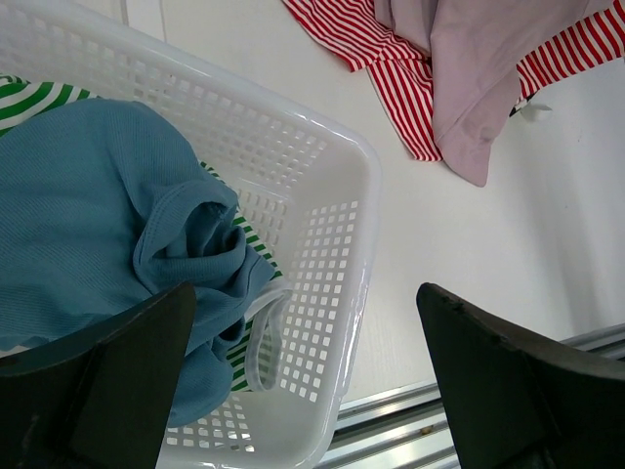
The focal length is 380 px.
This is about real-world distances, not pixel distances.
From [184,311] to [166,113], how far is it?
0.736 feet

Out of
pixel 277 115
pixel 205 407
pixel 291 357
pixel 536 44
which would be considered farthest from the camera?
pixel 536 44

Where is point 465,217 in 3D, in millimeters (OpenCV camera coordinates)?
(194, -26, 486)

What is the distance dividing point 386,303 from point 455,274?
4.22 inches

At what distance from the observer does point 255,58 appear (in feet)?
1.318

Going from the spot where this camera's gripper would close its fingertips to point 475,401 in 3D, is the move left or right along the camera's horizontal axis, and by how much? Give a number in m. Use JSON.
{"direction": "right", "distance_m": 0.043}

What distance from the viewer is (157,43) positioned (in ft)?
0.854

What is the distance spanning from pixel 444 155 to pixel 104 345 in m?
0.461

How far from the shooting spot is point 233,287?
28.0 centimetres

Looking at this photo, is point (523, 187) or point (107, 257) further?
point (523, 187)

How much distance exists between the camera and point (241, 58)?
396mm

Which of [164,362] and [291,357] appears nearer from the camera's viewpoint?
[164,362]

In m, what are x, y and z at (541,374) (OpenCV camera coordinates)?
(0.042, 0.025, 0.069)

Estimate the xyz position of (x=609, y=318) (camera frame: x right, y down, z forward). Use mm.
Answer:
(449, 121, 571)

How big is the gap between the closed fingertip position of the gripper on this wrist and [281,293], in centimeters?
19.1

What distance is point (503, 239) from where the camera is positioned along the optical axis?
50.6cm

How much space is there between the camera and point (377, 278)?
423 millimetres

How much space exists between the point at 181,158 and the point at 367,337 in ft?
0.872

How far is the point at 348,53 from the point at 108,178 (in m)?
0.317

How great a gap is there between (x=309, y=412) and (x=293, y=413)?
16 mm

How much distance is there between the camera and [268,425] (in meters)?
0.290

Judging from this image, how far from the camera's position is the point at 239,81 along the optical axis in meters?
0.280

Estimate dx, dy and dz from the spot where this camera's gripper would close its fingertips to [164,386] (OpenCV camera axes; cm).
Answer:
(-4.4, 2.6, -3.4)

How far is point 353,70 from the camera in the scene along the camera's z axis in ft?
1.453

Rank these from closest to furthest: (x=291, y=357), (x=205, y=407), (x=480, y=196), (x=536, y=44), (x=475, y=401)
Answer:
(x=475, y=401) → (x=205, y=407) → (x=291, y=357) → (x=536, y=44) → (x=480, y=196)

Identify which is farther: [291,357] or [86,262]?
[291,357]

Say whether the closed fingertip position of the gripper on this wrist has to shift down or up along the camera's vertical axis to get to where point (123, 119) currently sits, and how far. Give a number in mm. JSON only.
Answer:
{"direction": "up", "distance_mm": 93}
